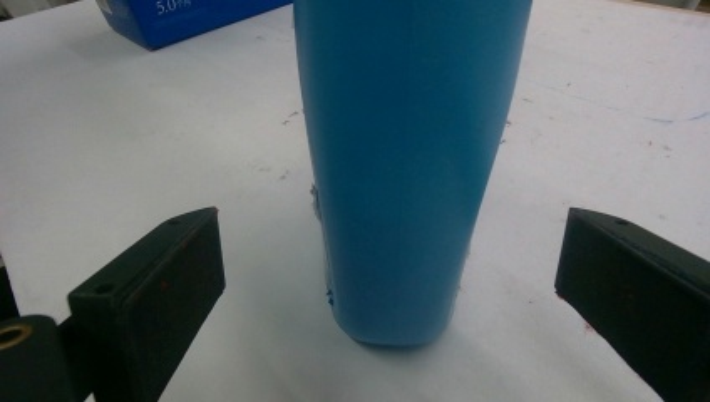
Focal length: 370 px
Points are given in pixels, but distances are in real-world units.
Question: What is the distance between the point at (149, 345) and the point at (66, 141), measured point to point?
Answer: ~30.5 cm

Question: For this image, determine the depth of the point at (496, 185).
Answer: I'd estimate 22.5 cm.

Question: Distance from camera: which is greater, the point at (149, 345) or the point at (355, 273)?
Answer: I think the point at (355, 273).

